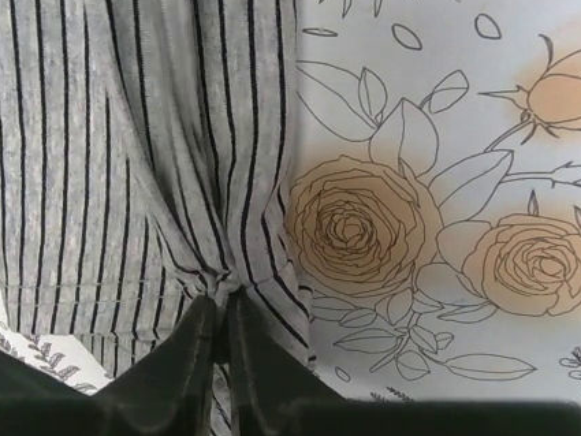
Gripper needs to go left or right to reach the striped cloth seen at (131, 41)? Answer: left
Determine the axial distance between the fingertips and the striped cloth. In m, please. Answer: about 0.036 m
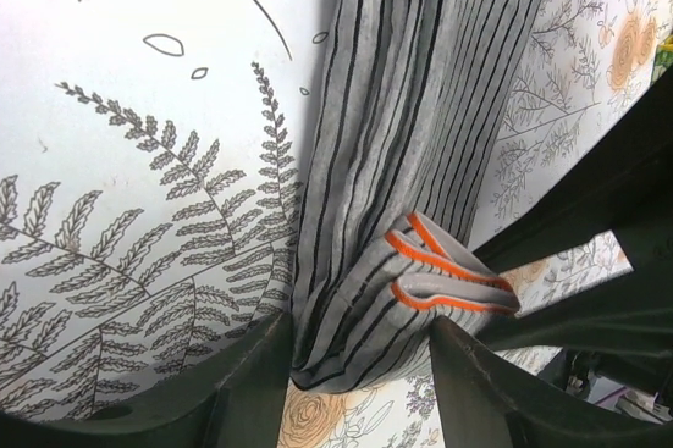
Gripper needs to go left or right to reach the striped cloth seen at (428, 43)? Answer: right
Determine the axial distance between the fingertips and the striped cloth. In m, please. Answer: about 0.055 m
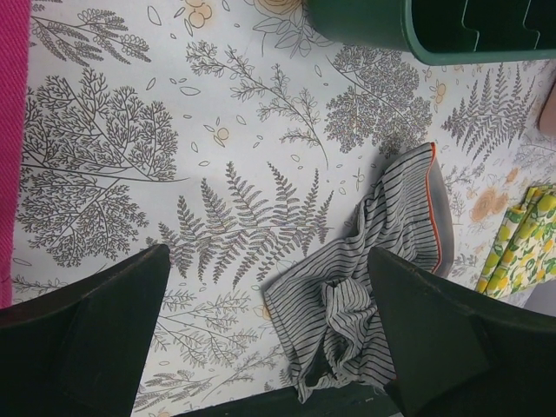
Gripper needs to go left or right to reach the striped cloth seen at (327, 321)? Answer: right
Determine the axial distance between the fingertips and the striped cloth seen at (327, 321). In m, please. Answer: about 0.033 m
